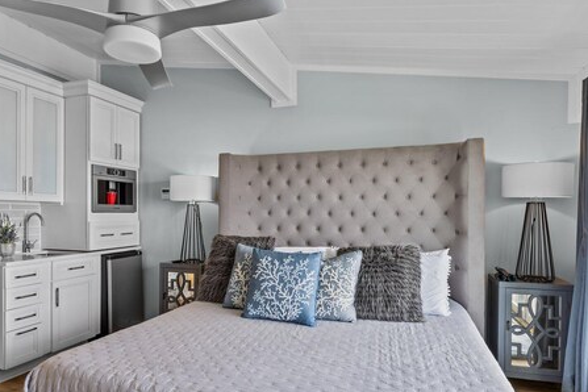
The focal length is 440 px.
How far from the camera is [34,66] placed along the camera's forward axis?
384 cm

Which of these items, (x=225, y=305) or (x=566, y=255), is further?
(x=566, y=255)

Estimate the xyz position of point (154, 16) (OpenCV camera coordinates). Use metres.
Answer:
(-0.56, -0.72, 1.76)

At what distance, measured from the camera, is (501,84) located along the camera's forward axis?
352 cm

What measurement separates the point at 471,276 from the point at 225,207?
2.02 meters

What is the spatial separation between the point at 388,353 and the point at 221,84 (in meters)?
3.07

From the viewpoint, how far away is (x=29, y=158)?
3582 mm

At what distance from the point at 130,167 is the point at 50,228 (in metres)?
0.93

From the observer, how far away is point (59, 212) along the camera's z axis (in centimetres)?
391

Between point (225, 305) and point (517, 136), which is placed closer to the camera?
point (225, 305)

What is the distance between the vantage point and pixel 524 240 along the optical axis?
3.30 meters

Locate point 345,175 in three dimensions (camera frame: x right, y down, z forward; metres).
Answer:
(0.41, -0.16, 3.55)

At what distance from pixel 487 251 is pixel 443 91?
4.39ft

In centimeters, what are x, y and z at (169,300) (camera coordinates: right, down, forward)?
(-113, 94, 384)

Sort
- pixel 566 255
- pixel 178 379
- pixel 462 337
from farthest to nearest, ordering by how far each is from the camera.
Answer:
pixel 566 255, pixel 462 337, pixel 178 379

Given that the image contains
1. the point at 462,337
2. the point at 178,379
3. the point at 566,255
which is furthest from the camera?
the point at 566,255

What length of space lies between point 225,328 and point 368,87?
2414mm

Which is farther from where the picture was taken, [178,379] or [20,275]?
[20,275]

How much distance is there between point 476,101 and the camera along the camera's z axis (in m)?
3.57

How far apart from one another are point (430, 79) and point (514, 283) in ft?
5.64

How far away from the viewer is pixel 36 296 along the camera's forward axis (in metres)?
3.26

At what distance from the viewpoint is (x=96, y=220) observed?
12.8 ft

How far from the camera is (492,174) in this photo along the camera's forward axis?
3.50m
